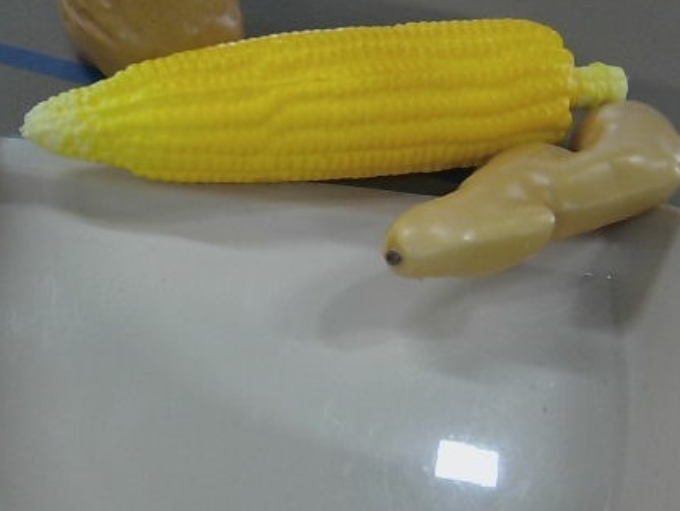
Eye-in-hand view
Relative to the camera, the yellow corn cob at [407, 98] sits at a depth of 24 cm.
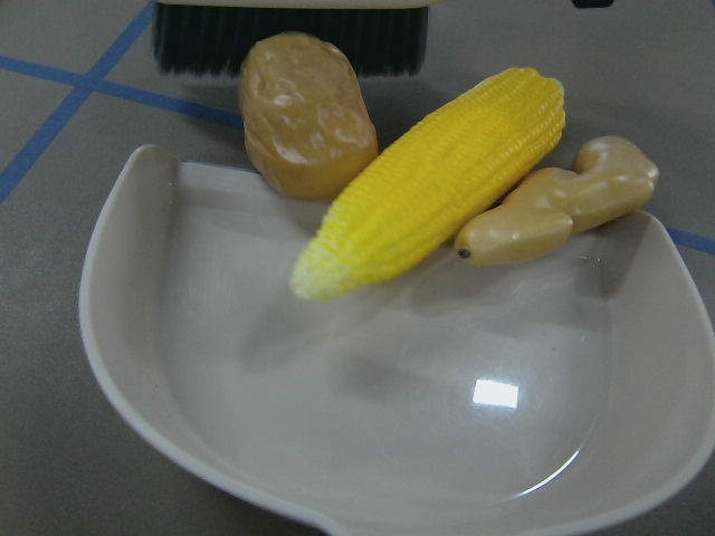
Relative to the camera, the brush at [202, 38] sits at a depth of 26 cm.
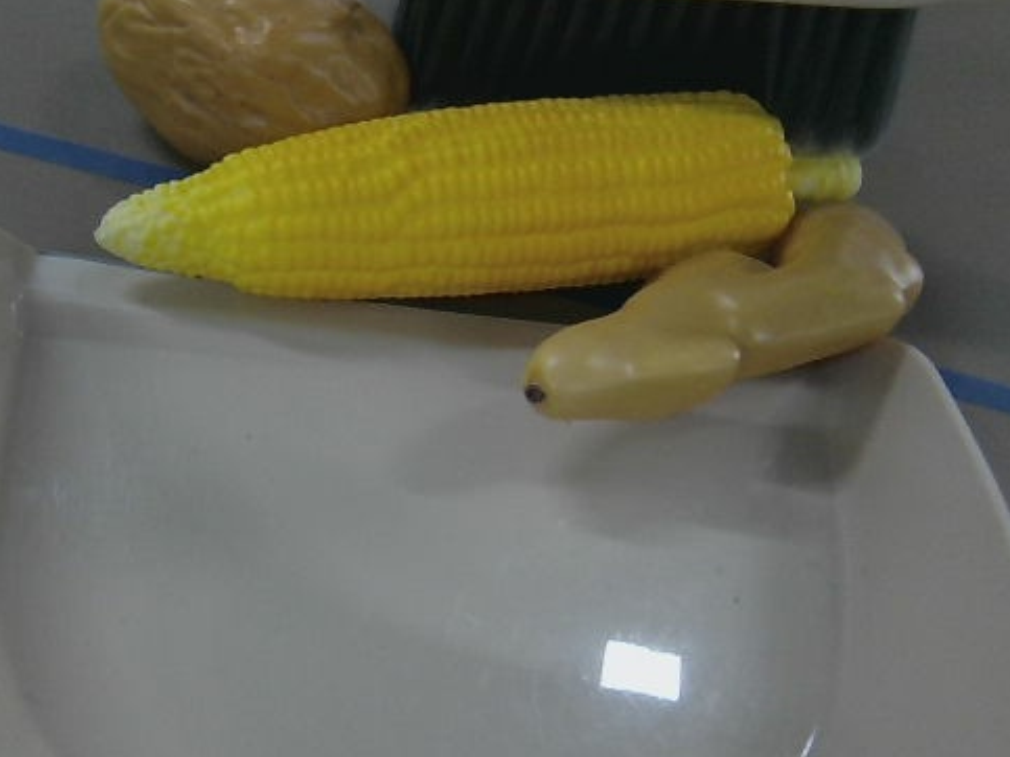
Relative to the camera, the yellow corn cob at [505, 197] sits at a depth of 24 cm.
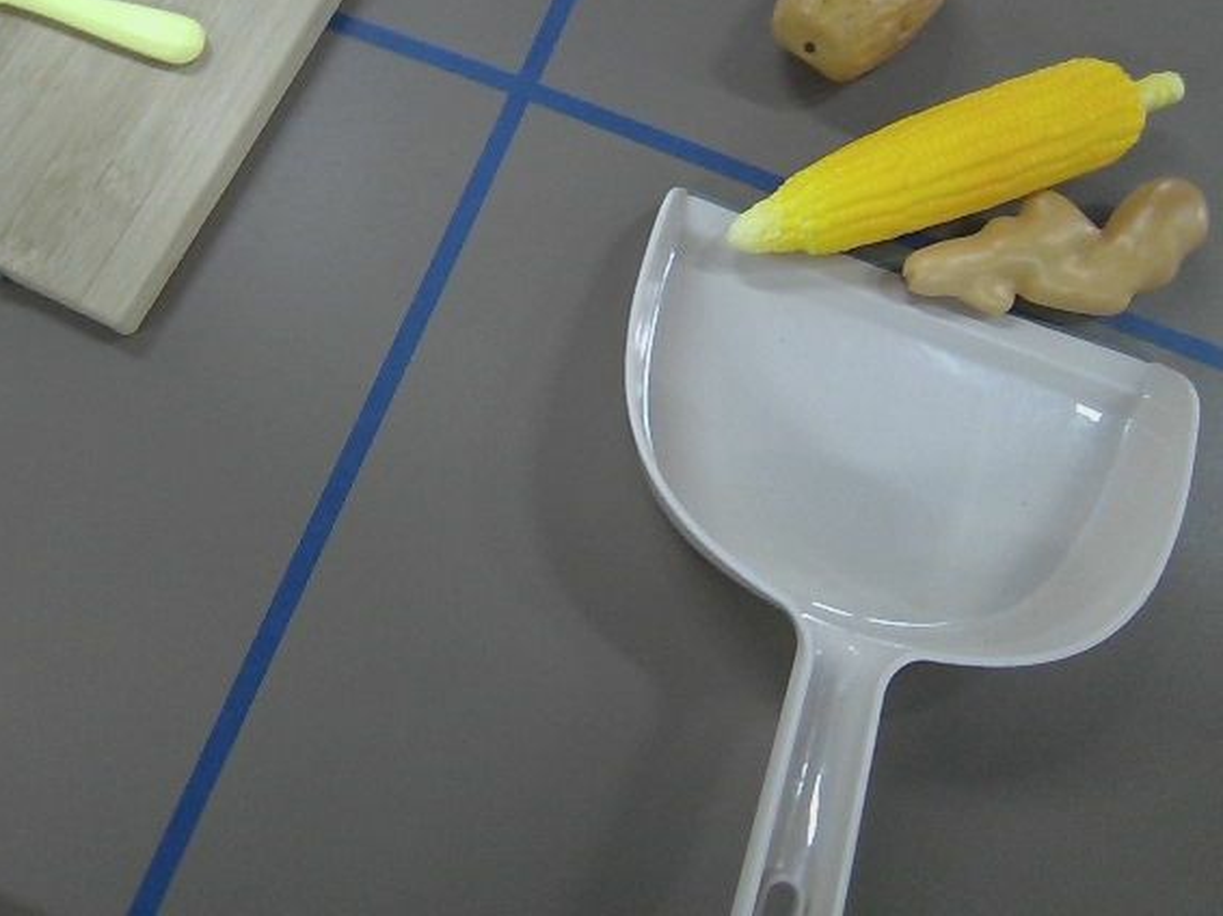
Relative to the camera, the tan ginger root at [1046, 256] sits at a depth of 42 cm.
